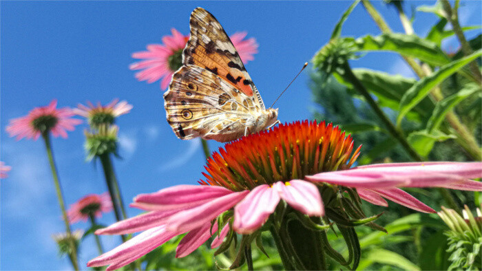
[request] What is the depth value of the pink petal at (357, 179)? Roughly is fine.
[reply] 11 centimeters
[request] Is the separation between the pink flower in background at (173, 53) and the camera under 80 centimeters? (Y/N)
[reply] Y
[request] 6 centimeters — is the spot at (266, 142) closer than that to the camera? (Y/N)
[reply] N
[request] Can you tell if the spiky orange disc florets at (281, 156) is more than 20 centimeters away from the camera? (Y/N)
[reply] N
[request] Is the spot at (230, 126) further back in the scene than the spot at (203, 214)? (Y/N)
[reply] Y
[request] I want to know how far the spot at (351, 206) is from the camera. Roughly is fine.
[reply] 12 centimeters
